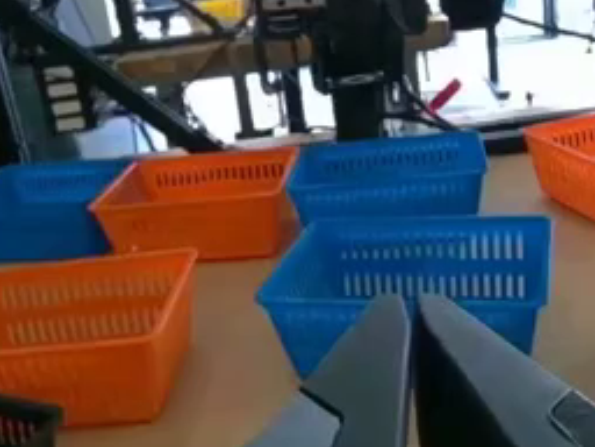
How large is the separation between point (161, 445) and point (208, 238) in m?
0.24

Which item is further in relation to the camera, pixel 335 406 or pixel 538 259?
pixel 538 259

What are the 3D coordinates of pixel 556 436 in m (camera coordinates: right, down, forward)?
(0.023, 0.019, 0.066)

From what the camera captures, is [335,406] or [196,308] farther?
[196,308]

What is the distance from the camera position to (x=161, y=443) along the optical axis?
386 millimetres

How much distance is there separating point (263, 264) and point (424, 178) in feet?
0.44

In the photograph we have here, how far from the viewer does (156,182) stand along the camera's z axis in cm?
68.4

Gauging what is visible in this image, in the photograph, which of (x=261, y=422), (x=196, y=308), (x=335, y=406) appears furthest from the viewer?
(x=196, y=308)

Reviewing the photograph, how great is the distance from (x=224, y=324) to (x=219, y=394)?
0.07 metres

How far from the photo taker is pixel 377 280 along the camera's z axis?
0.49 meters

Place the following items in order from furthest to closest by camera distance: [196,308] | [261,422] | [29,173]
1. [29,173]
2. [196,308]
3. [261,422]

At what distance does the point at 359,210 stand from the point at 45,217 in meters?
0.26

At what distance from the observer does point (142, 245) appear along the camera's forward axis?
0.61 m

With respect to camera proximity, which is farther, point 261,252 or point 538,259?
point 261,252

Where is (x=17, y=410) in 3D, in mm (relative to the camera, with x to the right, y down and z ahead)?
(-130, 87, 366)

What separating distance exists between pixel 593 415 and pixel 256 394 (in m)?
0.35

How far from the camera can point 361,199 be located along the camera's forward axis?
0.56 m

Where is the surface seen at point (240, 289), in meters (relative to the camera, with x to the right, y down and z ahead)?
(-0.038, 0.045, 0.525)

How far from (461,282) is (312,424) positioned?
1.359 ft

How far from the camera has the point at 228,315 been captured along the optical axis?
0.50 metres

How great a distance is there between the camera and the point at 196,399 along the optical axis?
1.369 ft

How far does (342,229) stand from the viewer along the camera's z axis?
0.49 meters

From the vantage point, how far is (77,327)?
0.52 metres
